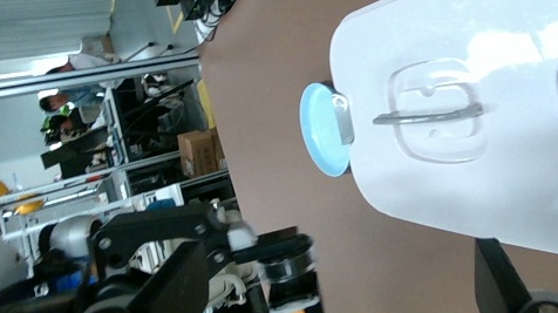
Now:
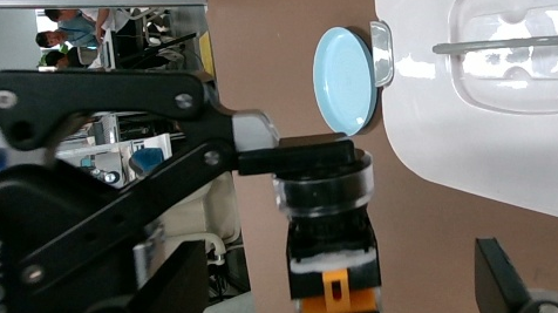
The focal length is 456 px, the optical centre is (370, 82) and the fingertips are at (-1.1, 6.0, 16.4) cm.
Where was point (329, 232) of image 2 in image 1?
[292, 289]
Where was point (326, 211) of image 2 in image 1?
[288, 278]
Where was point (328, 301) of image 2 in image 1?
out of view
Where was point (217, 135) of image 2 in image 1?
[220, 244]
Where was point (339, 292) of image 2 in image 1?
out of view
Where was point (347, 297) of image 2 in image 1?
out of view
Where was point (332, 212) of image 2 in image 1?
[292, 278]
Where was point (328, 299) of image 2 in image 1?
out of view
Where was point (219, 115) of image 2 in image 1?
[220, 232]
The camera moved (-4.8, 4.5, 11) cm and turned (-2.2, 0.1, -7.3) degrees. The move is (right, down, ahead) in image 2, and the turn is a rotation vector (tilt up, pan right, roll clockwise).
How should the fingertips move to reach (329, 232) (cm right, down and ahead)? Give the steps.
Match in image 1: (292, 289)
Lens distortion: small
Without the rotation = (292, 289) rotated by (2.2, -0.1, 7.3) degrees = (268, 257)
Parallax in x = 268 - 329 = -61 px
Pixels from centre = 268 - 370 = -102 px
Depth = (focal length × move right - pixels from centre × move ahead) / parallax = (456 × (-4.8) - (-102) × 11) / (-61) = (-2188.8 - (-1122)) / (-61) = -1066.8 / (-61) = 17.5 cm
Right of the camera = (x - centre x) × depth / focal length = (329 - 370) × 17.5 / 456 = -1.6 cm
Down from the camera = (y - centre y) × depth / focal length = (232 - 82) × 17.5 / 456 = 5.8 cm
Offset = (right, down, depth) - fingertips = (-1.6, 5.8, 17.5) - (-1.1, 6.0, 16.4) = (-0.5, -0.2, 1.1) cm
Is that point where the fingertips would close? maybe
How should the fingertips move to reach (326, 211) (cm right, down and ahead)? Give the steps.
Match in image 1: (288, 278)
Lens distortion: small
Without the rotation = (288, 278) rotated by (2.2, -0.1, 7.3) degrees = (266, 246)
Parallax in x = 266 - 326 = -60 px
Pixels from centre = 266 - 370 = -104 px
Depth = (focal length × move right - pixels from centre × move ahead) / parallax = (456 × (-4.8) - (-104) × 11) / (-60) = (-2188.8 - (-1144)) / (-60) = -1044.8 / (-60) = 17.4 cm
Right of the camera = (x - centre x) × depth / focal length = (326 - 370) × 17.4 / 456 = -1.7 cm
Down from the camera = (y - centre y) × depth / focal length = (211 - 82) × 17.4 / 456 = 4.9 cm
Offset = (right, down, depth) - fingertips = (-1.7, 4.9, 17.4) - (-1.1, 6.0, 16.4) = (-0.6, -1.1, 1.0) cm
Is that point where the fingertips would close? maybe
